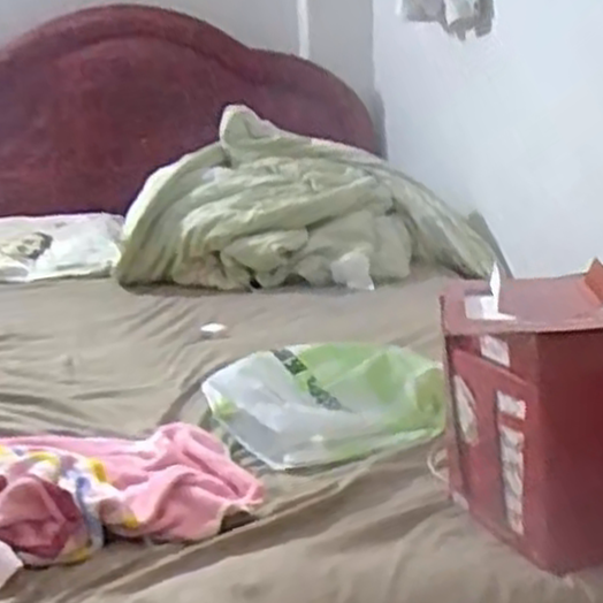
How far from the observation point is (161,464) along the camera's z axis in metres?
1.092

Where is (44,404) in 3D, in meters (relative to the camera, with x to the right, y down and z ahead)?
(-0.393, 0.157, 1.375)

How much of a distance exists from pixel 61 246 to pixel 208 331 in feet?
2.103

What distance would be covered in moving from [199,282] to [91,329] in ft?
0.986

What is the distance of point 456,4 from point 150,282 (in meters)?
0.918

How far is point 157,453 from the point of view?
1.116 metres

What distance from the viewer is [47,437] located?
47.43 inches

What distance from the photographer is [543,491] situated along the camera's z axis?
0.912 m

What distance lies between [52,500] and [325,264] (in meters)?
1.022

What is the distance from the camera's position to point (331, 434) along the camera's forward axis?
115.6cm

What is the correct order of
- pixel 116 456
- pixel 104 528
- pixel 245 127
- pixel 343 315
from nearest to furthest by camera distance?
pixel 104 528 → pixel 116 456 → pixel 343 315 → pixel 245 127

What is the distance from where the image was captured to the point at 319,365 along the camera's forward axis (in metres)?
1.240

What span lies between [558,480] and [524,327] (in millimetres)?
195

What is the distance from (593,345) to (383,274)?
3.549 feet

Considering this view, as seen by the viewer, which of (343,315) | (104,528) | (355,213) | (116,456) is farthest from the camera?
(355,213)

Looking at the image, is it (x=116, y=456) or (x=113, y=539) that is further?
(x=116, y=456)

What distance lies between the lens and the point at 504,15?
1908 millimetres

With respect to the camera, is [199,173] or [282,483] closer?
[282,483]

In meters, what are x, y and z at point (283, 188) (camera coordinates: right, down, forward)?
(-0.040, -0.253, 1.976)

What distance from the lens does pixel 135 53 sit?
2.399m

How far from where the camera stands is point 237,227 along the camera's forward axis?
6.328 ft

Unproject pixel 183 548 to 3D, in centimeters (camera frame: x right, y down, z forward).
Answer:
(-12.3, 25.7, 94.0)

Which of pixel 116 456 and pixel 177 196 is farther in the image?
pixel 177 196
